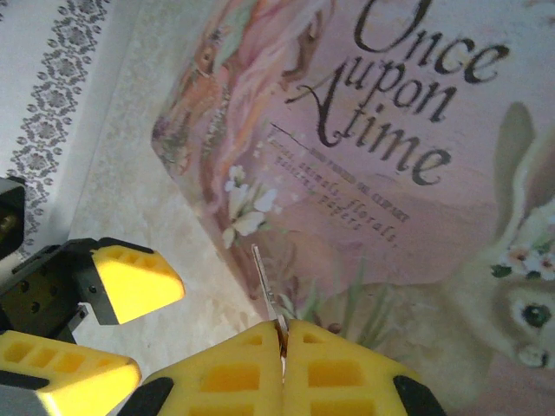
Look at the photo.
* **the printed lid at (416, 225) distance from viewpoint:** 0.09 meters
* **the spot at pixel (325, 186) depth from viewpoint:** 0.11 meters
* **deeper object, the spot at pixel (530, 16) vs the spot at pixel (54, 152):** The spot at pixel (54, 152)
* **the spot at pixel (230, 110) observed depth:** 0.16 meters
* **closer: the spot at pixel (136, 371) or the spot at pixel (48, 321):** The spot at pixel (136, 371)
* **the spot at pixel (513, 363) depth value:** 0.07 meters
